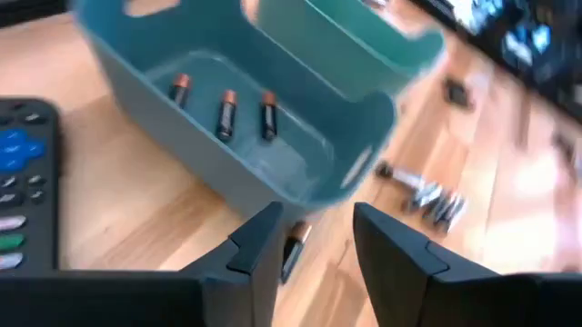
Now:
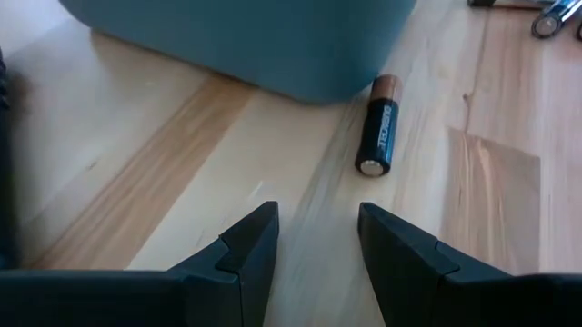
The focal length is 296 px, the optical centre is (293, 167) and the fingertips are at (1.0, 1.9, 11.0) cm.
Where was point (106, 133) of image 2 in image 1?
[120, 207]
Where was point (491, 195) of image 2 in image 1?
[334, 311]
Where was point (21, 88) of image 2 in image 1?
[67, 150]
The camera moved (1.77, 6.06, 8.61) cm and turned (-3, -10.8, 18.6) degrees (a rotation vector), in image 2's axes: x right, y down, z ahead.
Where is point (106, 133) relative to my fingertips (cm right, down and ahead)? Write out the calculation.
In image 1: (120, 207)
Lens distortion: small
Without the rotation = (120, 207) rotated by (3, 10.8, -18.6) degrees = (205, 229)
Shift in x = 205 - 106 = 99 px
Pixels from centre = 205 - 293 = -88 px
Depth = (focal length * move right - pixels from centre * move ahead) / shift = (296 * 1.77 - (-88) * 8.61) / 99 = (523.92 - (-757.68)) / 99 = 1281.6 / 99 = 12.9 cm
Right of the camera = (x - centre x) * depth / focal length = (106 - 293) * 12.9 / 296 = -8.1 cm
Down from the camera = (y - centre y) * depth / focal length = (133 - 167) * 12.9 / 296 = -1.5 cm
From the fingertips = (right, down, depth) - fingertips = (-8.1, -1.5, 12.9) - (1.0, 1.9, 11.0) = (-9.1, -3.4, 1.9) cm
Between the fingers? no
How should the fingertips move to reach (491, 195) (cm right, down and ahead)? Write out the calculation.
In image 1: (334, 311)
Lens distortion: small
Without the rotation = (334, 311) rotated by (3, 10.8, -18.6) degrees = (434, 270)
Shift in y = 270 - 195 = 75 px
Pixels from centre = 270 - 167 = 103 px
Depth = (focal length * move down - pixels from centre * move ahead) / shift = (296 * 6.06 - 103 * 8.61) / 75 = (1793.76 - 886.83) / 75 = 906.93 / 75 = 12.1 cm
Right of the camera = (x - centre x) * depth / focal length = (491 - 293) * 12.1 / 296 = 8.1 cm
Down from the camera = (y - centre y) * depth / focal length = (195 - 167) * 12.1 / 296 = 1.1 cm
From the fingertips = (right, down, depth) - fingertips = (8.1, 1.1, 12.1) - (1.0, 1.9, 11.0) = (7.1, -0.8, 1.1) cm
Between the fingers? no
